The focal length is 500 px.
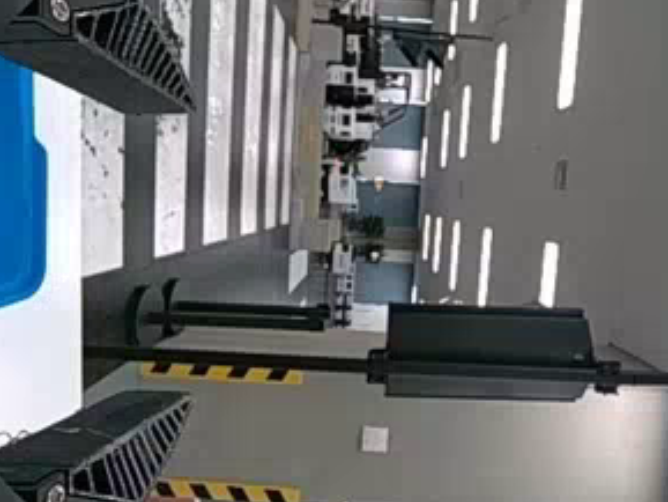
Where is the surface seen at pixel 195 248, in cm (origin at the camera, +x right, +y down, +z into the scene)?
(-86.2, -1.5, 322.3)

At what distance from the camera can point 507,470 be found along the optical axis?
243.0cm

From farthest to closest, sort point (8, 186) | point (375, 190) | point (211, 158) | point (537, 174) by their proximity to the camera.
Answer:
1. point (375, 190)
2. point (537, 174)
3. point (211, 158)
4. point (8, 186)

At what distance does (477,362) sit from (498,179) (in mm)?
5232

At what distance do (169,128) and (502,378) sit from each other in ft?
6.897

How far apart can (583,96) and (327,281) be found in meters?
7.595

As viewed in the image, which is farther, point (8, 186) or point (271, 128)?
point (271, 128)

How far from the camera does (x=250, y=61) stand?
425.7cm

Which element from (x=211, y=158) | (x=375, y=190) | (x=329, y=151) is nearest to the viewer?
(x=211, y=158)

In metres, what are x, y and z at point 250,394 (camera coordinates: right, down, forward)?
(-0.402, 0.704, 2.490)

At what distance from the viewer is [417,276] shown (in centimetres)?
1078.5

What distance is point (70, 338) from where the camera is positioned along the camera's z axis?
596mm

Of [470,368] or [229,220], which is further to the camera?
[229,220]

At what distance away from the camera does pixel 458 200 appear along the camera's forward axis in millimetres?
8440

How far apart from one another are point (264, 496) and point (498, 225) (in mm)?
4706

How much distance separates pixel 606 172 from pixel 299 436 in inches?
108.08

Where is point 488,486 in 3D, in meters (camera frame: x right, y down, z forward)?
(0.779, 1.188, 2.444)

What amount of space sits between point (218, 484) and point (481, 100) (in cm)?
664.0

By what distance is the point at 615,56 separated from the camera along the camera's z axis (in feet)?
11.093

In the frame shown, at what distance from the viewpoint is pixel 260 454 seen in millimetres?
2512

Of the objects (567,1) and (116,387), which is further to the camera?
(567,1)

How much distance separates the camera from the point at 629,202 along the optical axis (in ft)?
10.009

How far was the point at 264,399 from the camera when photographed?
8.160 feet
